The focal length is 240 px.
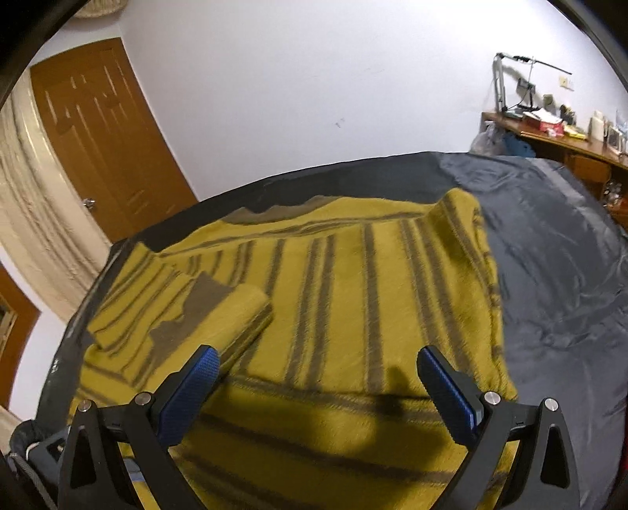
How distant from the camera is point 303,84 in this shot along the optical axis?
3.697ft

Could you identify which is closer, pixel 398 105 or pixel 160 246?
pixel 160 246

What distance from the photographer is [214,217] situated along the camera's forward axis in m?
0.425

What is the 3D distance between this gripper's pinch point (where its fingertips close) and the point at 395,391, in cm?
5.5

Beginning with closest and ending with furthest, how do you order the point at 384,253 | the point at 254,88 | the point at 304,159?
the point at 384,253
the point at 254,88
the point at 304,159

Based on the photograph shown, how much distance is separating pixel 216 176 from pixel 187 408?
199.0 cm

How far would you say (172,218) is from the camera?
52.4 centimetres

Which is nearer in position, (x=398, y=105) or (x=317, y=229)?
(x=317, y=229)

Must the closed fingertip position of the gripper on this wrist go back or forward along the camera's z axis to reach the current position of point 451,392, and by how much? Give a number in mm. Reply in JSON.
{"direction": "back", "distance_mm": 55}

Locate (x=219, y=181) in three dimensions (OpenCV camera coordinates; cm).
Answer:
(-78.0, -77.2, 173.8)

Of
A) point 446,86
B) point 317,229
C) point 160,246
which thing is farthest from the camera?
point 446,86

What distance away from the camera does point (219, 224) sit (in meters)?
0.363

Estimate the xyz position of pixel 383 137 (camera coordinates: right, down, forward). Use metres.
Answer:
(0.421, -0.881, 1.316)

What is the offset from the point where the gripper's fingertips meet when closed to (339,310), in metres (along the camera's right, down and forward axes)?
(0.017, -0.011, 0.064)

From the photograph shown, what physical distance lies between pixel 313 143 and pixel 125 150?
4.351 ft

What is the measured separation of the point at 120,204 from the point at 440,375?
1.772m

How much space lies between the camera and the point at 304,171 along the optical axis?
1.447 ft

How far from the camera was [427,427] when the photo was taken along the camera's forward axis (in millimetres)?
108

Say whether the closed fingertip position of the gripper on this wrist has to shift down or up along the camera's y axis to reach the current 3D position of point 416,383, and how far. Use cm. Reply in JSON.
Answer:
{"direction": "down", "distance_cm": 2.7}

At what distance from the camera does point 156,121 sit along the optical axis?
51.72 inches

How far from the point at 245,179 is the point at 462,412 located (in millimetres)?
1917

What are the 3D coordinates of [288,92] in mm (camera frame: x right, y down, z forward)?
(-172, -1136, 1177)

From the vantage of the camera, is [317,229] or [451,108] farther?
[451,108]

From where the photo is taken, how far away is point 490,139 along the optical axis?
1.001 meters

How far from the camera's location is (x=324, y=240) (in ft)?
0.859

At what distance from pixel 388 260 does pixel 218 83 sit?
1715 millimetres

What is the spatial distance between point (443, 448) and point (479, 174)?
36.2 centimetres
